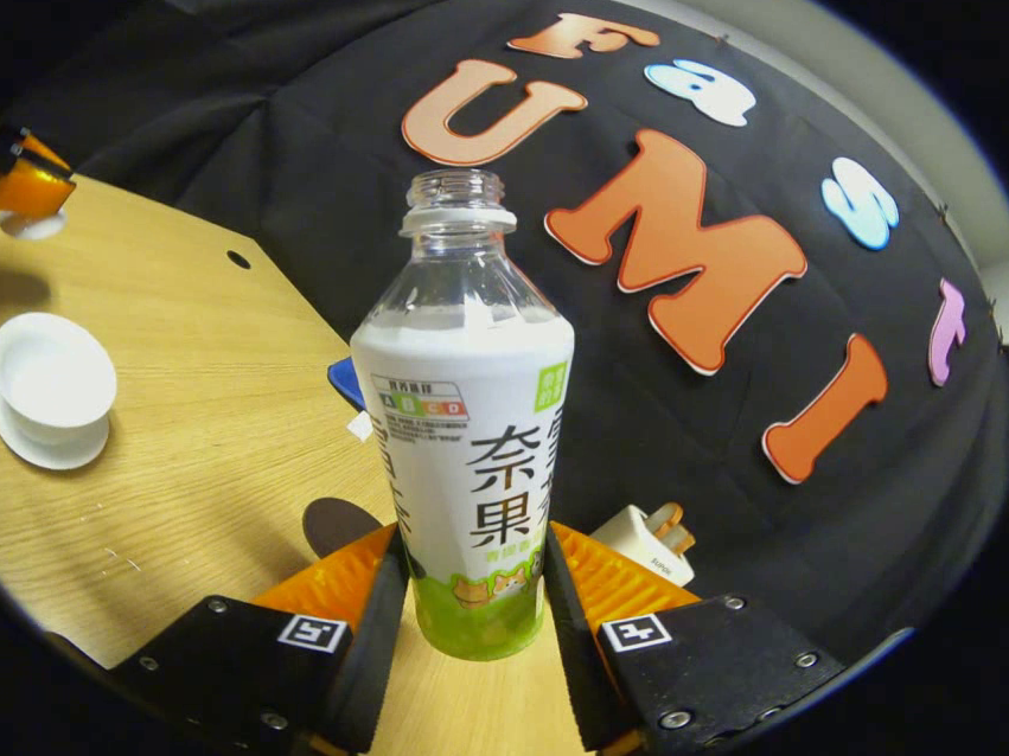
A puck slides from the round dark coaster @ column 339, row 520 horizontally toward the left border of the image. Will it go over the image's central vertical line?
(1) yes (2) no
2
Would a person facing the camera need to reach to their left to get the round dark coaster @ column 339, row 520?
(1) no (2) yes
1
